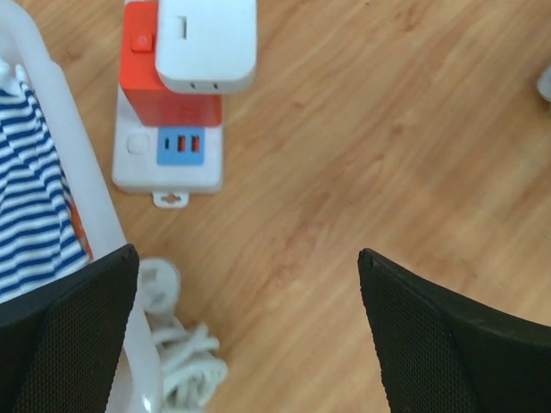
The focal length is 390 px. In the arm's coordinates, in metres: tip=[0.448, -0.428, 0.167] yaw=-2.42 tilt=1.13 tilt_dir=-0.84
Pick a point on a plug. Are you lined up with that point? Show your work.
Plug: pixel (205, 60)
Spot straight below the gripper: (250, 276)
Error right in the image ~ -0.025 m
Error up in the image ~ 0.108 m
Image right, in the arm's axes = (cos(yaw), sin(yaw)) = (cos(-2.42), sin(-2.42)) = (-0.751, -0.661)
Image up, in the arm's axes = (-sin(yaw), cos(yaw)) = (0.661, -0.751)
Move = error right * image right + error up * image up = -0.025 * (-0.751, -0.661) + 0.108 * (0.661, -0.751) = (0.090, -0.065) m
Target = tip + move = (0.448, -0.428) + (0.090, -0.065) = (0.538, -0.493) m
Distance to move = sqrt(0.090**2 + (-0.065)**2) = 0.111 m
Lined up (within 0.02 m)? 0.111 >= 0.02, so no
